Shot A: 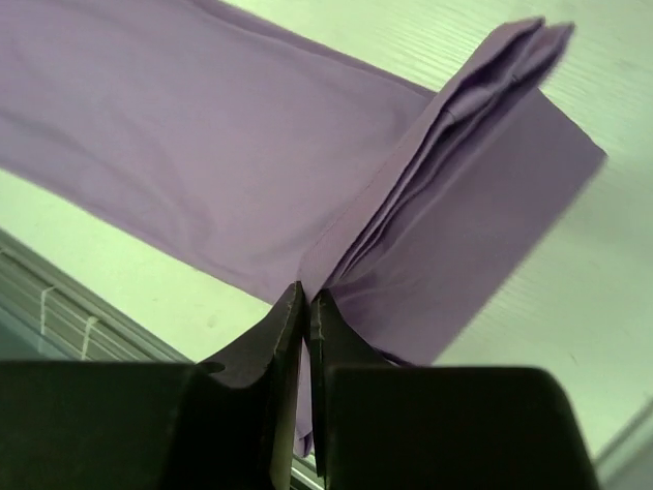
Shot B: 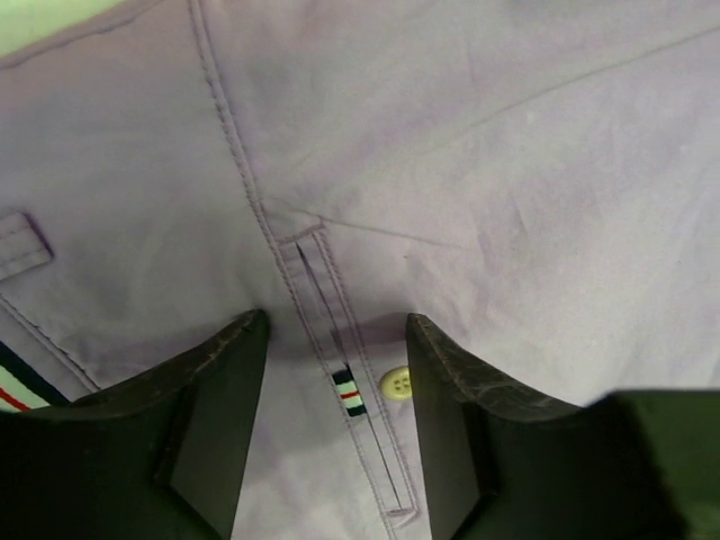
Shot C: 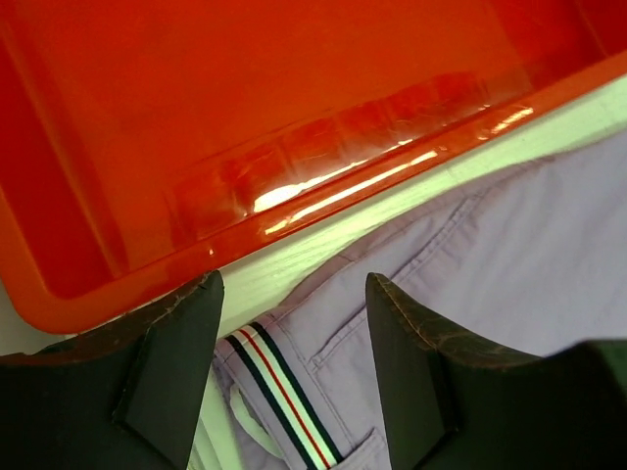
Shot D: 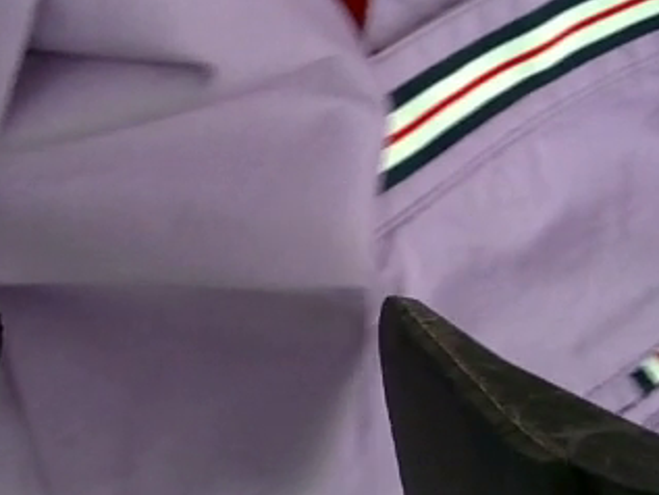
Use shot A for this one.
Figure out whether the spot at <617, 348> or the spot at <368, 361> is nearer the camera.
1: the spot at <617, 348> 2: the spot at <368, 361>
2
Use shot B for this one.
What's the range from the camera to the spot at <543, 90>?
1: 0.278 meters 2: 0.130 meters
2
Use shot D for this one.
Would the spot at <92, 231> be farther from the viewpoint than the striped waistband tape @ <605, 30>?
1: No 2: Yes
1
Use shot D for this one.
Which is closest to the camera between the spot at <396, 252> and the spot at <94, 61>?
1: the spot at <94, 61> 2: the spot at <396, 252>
1
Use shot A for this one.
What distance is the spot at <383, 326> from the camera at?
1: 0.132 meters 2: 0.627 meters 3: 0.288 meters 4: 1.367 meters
3
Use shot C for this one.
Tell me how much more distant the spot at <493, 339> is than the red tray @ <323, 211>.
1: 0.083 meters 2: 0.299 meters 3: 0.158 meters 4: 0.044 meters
1
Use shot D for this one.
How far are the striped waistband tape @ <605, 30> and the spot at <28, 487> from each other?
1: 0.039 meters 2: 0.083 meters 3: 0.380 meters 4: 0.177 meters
4
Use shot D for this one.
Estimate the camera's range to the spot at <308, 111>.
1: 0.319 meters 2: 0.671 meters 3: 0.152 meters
3
